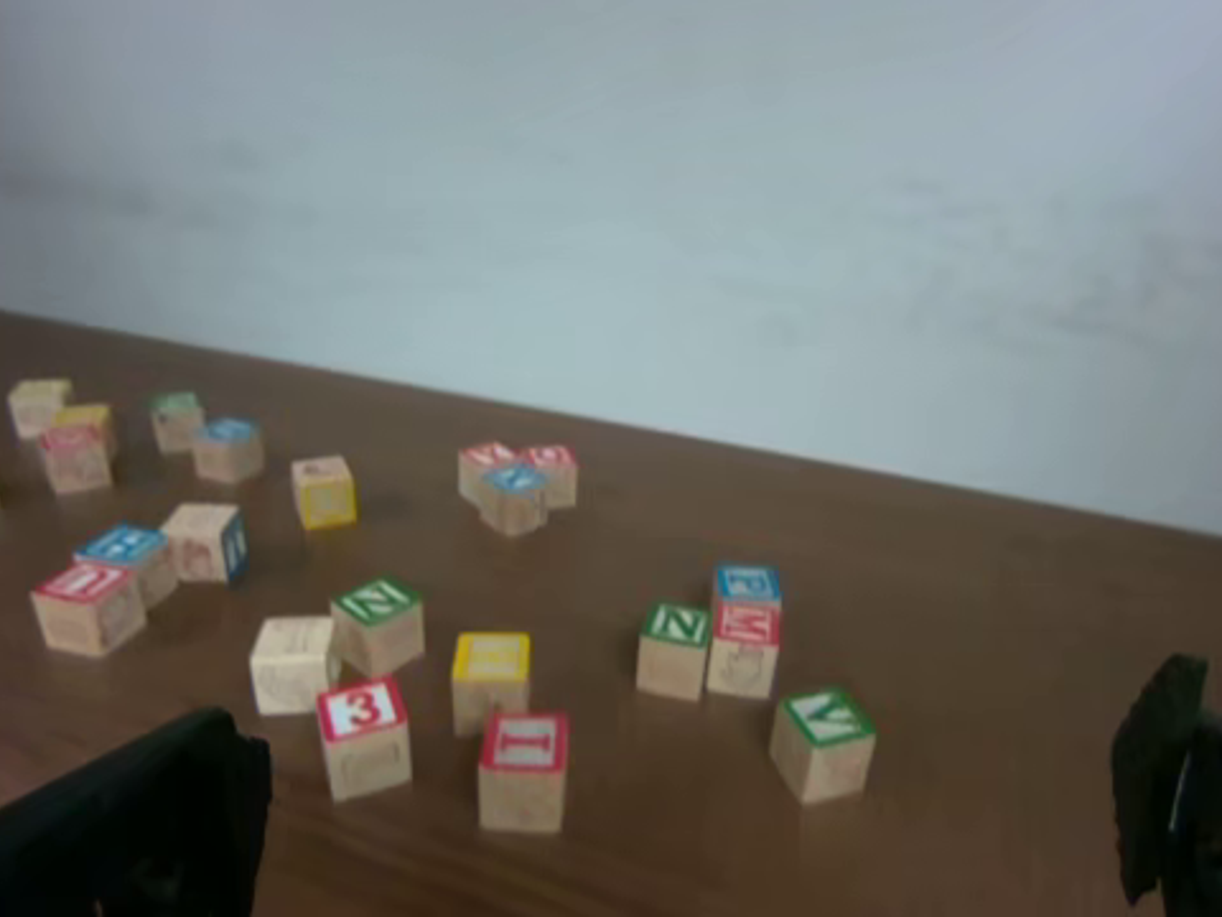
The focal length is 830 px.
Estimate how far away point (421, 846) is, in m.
0.30
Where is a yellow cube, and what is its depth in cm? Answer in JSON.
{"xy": [327, 487], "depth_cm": 48.4}
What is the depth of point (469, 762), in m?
0.34
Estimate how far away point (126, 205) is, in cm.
71.7
